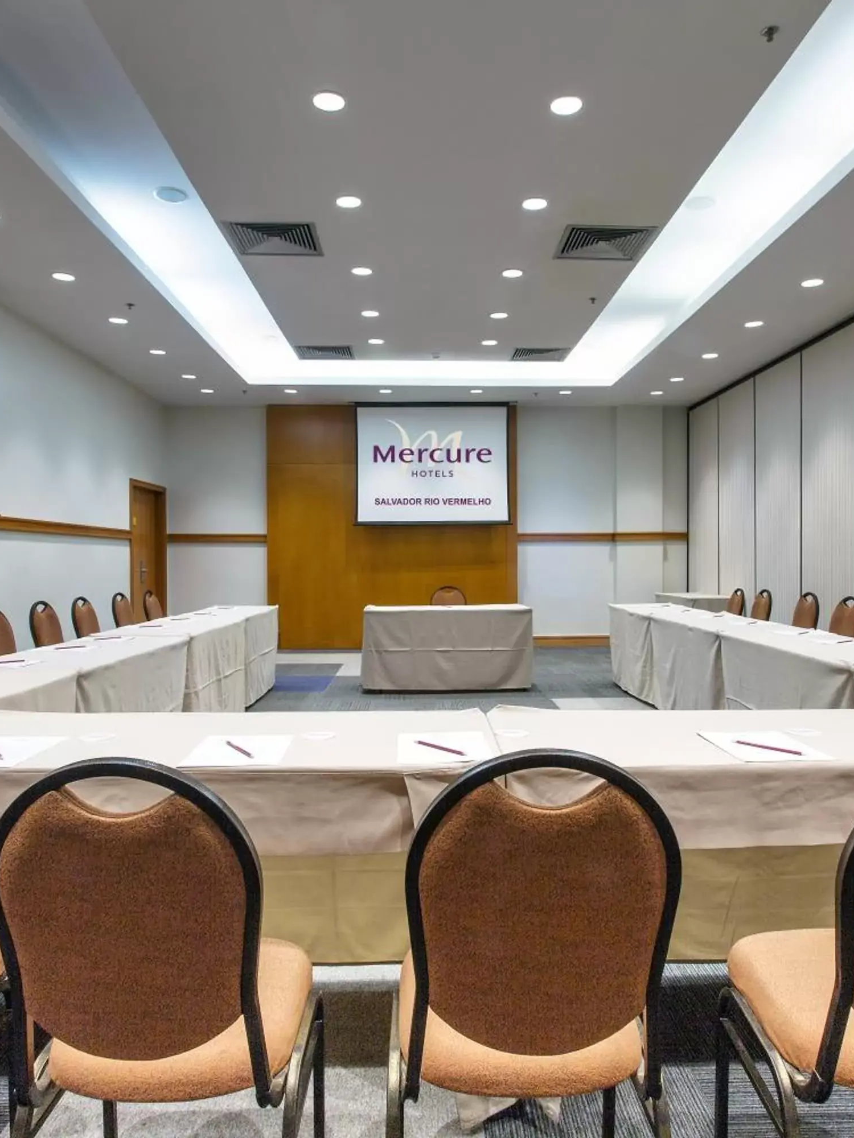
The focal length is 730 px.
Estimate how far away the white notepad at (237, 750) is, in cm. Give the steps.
Opposite edges: (192, 750), (288, 750)
Actual size ≈ 23.1 cm
Size in pixels = 288 - 192 = 96 px
Depth = focal length × actual size / size in pixels = 730 × 23.1 / 96 = 175.7 cm
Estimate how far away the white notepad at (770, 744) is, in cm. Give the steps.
Opposite edges: (699, 734), (827, 757)
Actual size ≈ 31.6 cm
Size in pixels = √((827 - 699)² + (757 - 734)²) = 130 px
Depth = focal length × actual size / size in pixels = 730 × 31.6 / 130 = 177.4 cm
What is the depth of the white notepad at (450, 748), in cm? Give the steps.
Opposite edges: (397, 750), (492, 748)
Actual size ≈ 22.8 cm
Size in pixels = √((492 - 397)² + (750 - 748)²) = 95 px
Depth = focal length × actual size / size in pixels = 730 × 22.8 / 95 = 175.2 cm
